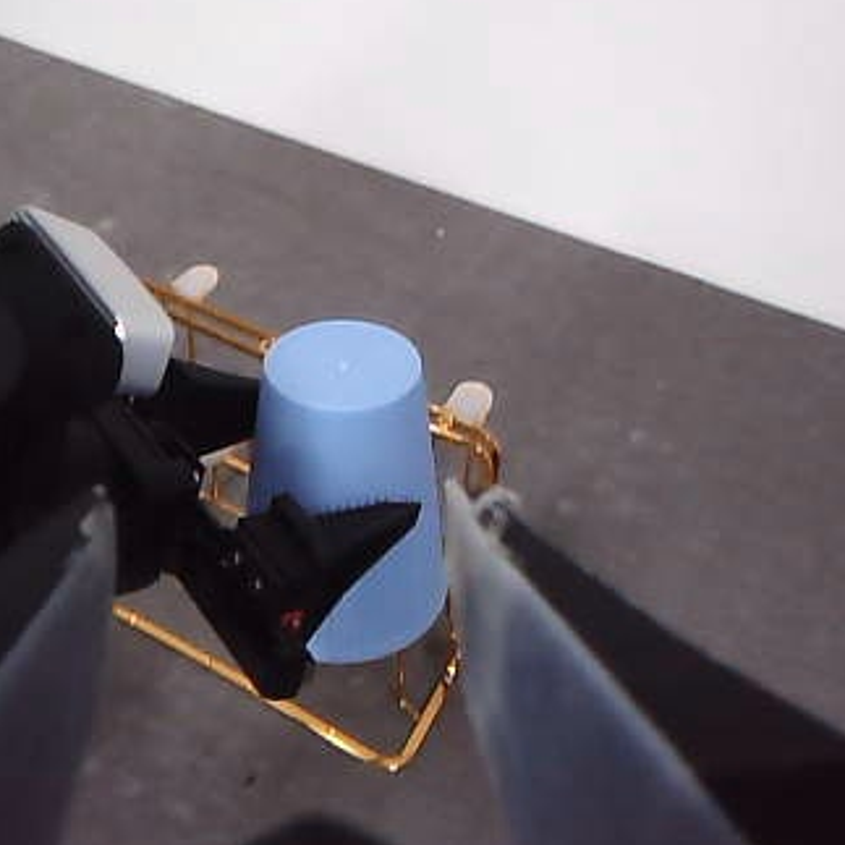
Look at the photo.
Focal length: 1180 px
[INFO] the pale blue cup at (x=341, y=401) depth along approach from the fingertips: 21 centimetres
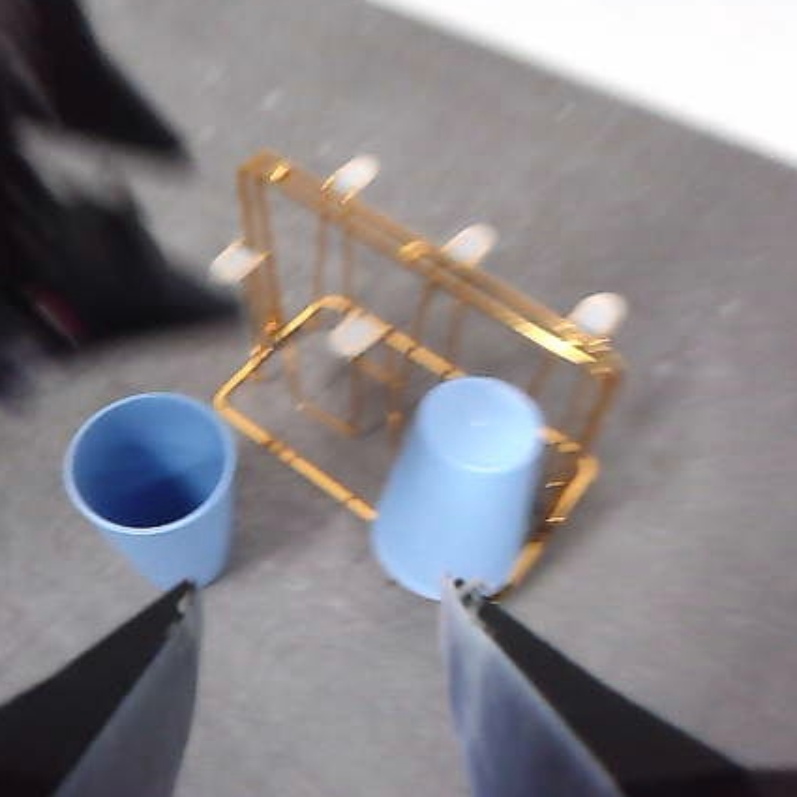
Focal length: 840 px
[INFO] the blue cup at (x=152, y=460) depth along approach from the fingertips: 33 centimetres
